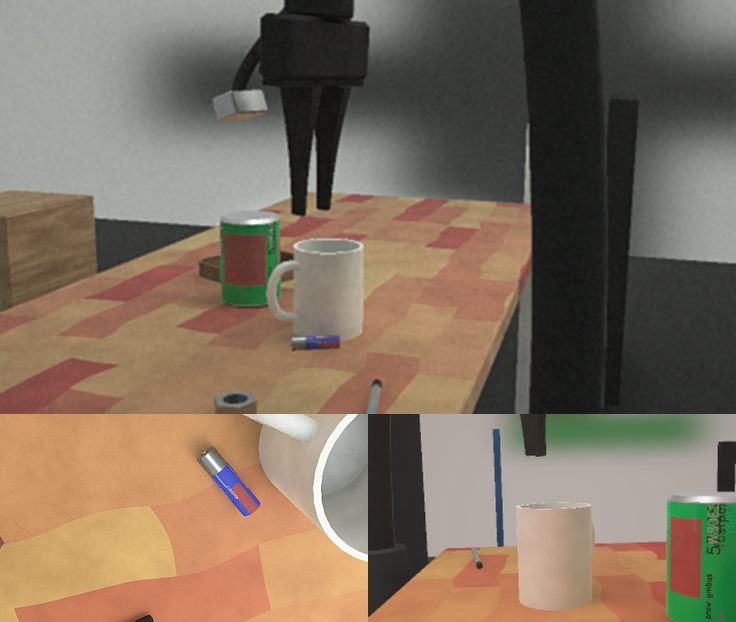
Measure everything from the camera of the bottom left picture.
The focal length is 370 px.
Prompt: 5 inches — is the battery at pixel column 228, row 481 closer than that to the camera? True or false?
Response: False.

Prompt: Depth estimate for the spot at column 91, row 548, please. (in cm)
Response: 26.1 centimetres.

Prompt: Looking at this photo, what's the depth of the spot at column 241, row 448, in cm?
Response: 24.0 centimetres.

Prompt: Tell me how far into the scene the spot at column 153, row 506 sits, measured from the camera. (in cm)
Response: 25.1 centimetres.

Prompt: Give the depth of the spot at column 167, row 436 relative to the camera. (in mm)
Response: 235 millimetres.

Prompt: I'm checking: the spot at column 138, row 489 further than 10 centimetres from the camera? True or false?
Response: True.

